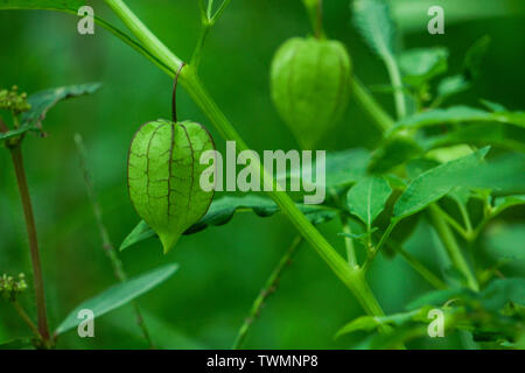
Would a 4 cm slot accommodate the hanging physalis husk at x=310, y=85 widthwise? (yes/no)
yes
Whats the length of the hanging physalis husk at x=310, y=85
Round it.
3 cm
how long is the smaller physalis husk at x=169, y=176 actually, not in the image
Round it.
3 cm
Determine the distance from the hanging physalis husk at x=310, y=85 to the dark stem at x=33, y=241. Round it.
11 cm
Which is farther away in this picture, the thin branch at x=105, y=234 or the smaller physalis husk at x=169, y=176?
the thin branch
